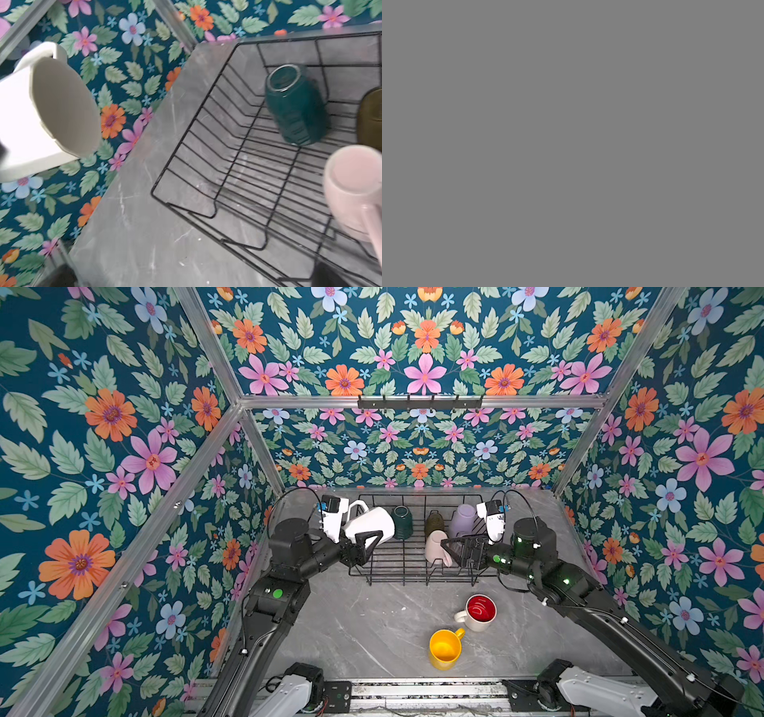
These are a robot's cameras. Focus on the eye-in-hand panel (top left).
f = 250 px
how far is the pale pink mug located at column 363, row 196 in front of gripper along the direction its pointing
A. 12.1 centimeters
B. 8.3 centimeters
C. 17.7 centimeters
A
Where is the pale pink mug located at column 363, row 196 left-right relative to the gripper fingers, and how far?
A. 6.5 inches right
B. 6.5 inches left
A
